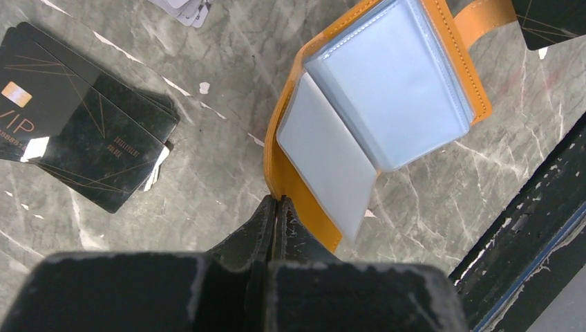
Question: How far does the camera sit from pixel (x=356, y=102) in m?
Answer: 0.170 m

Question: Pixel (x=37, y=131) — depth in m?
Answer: 0.159 m

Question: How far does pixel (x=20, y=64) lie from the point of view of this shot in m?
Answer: 0.149 m

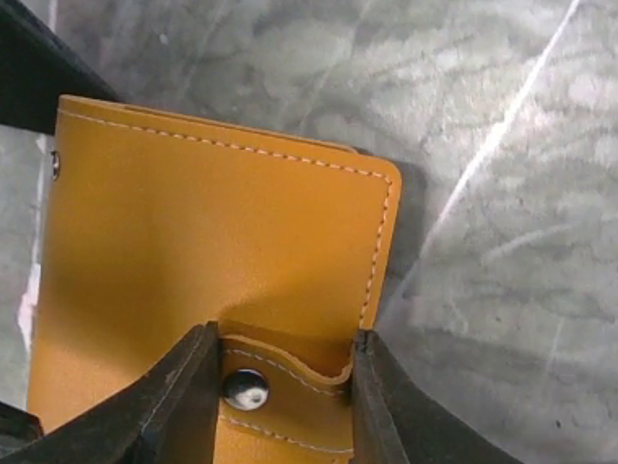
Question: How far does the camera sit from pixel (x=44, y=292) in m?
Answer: 0.165 m

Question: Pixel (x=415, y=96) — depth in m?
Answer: 0.154 m

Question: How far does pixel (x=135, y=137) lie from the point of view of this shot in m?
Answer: 0.151 m

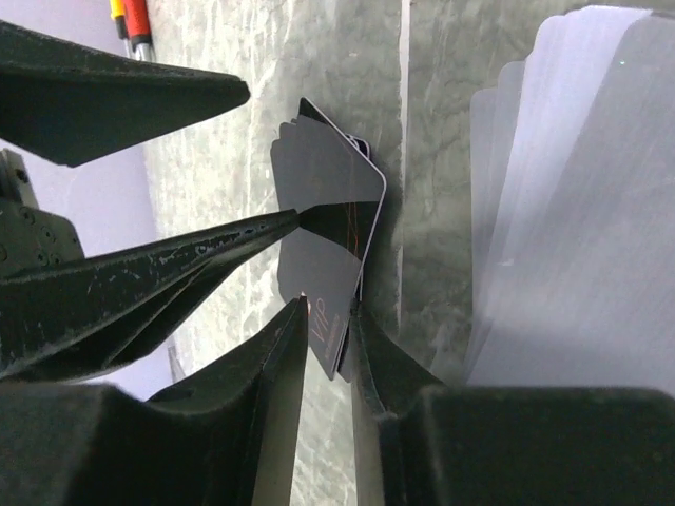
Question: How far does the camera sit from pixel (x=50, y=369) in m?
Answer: 0.122 m

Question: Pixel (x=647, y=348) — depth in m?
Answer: 0.069 m

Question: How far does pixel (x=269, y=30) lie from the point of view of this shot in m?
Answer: 0.181 m

